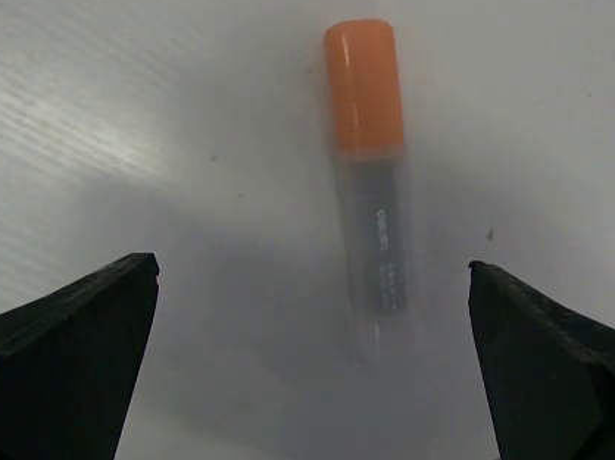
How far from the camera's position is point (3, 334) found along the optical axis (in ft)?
0.31

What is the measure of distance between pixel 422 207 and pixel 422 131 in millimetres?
29

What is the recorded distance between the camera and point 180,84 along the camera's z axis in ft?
0.64

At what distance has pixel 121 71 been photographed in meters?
0.19

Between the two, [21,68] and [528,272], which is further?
[528,272]

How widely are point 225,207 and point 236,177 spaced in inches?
0.45

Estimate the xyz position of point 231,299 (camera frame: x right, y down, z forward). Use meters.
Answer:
(-0.027, 0.024, 0.207)

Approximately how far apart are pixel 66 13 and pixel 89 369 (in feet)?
0.41

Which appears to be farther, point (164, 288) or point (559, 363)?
point (164, 288)

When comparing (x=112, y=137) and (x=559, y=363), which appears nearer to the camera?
(x=559, y=363)

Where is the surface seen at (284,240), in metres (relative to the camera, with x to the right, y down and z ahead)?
(-0.008, 0.004, 0.208)

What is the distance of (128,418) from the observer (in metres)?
0.21

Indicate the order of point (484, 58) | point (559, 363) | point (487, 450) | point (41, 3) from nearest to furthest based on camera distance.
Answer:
point (559, 363), point (41, 3), point (484, 58), point (487, 450)

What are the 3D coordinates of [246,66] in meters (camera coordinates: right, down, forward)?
(-0.021, -0.056, 0.198)

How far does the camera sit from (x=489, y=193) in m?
0.22

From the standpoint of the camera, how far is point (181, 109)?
195 mm

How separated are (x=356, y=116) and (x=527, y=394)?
0.375 ft

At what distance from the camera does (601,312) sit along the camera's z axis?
23.9cm

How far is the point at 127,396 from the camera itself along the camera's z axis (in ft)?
0.45

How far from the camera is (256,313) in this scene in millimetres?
210

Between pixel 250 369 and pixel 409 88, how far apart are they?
118 mm

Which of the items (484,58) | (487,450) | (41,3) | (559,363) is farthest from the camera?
(487,450)

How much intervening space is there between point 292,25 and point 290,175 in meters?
0.05
